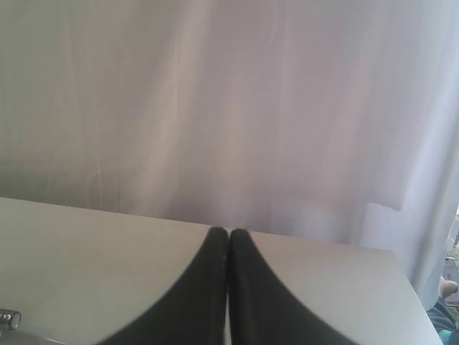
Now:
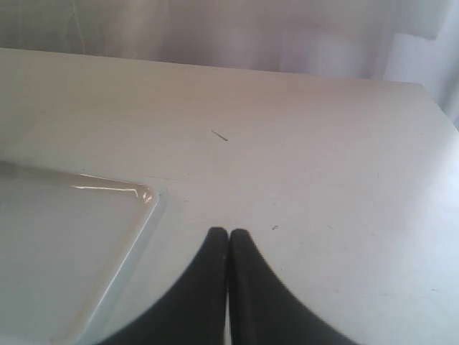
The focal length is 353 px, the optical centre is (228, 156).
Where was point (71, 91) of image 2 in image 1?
[88, 249]
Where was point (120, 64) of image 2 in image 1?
[132, 218]
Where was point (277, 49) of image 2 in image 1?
[267, 210]
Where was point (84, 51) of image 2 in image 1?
[101, 203]
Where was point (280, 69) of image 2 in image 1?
[270, 226]
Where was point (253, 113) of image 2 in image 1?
hidden
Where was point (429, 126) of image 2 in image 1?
[399, 298]
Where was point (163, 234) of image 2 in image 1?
out of view
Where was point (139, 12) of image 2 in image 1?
[153, 176]
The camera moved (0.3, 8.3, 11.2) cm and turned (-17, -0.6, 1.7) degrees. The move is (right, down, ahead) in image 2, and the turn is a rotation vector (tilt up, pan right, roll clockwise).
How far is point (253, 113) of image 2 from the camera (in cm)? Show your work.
Match in image 1: hidden, so can't triangulate
Estimated depth ≈ 52.4 cm
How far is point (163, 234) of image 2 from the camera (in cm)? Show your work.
Match in image 1: out of view, so can't triangulate
Estimated depth ≈ 32.5 cm
